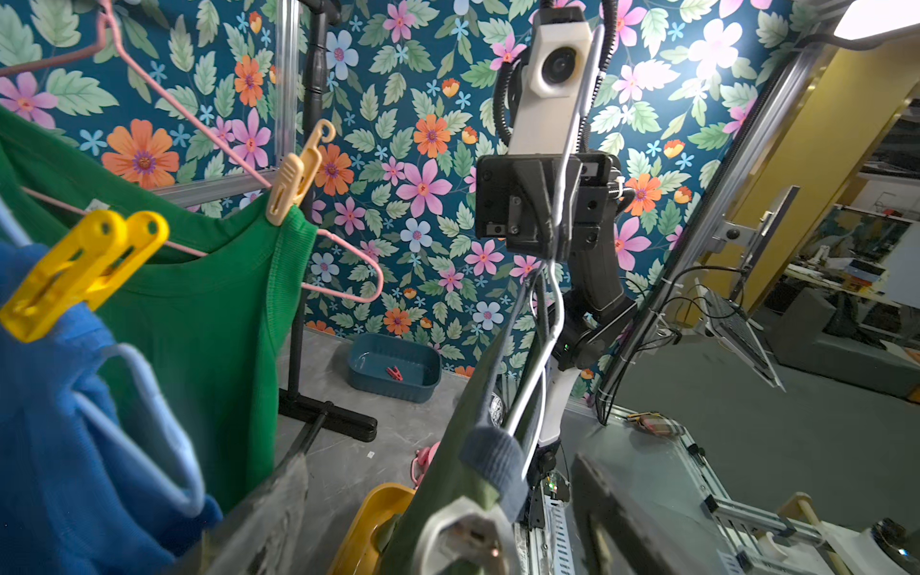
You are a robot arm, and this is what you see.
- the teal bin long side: 26.0 cm.
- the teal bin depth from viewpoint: 96.3 cm.
